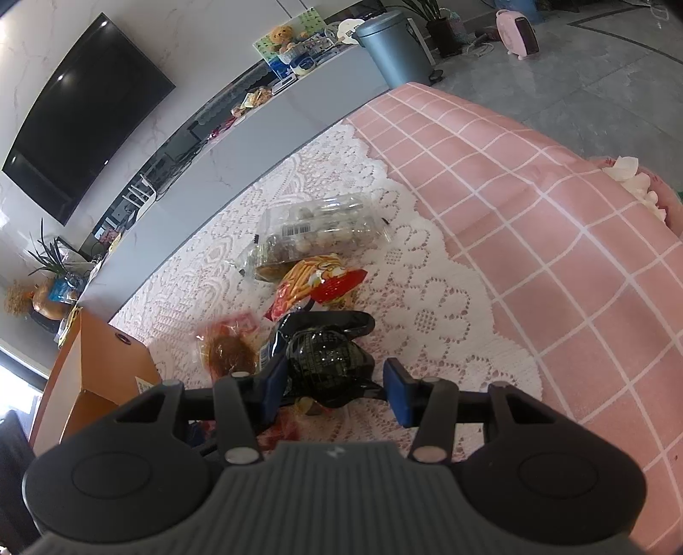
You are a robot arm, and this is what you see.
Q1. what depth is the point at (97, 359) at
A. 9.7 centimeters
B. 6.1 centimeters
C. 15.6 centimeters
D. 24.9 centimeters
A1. D. 24.9 centimeters

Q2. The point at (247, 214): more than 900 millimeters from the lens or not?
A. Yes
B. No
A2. B. No

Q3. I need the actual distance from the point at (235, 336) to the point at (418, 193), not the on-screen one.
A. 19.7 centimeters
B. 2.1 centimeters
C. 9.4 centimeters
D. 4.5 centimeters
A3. A. 19.7 centimeters

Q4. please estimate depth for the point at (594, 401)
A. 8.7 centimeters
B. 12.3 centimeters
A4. B. 12.3 centimeters

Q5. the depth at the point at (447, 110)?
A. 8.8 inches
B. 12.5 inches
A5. B. 12.5 inches

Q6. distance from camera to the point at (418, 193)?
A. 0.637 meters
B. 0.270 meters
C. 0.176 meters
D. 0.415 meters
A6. B. 0.270 meters

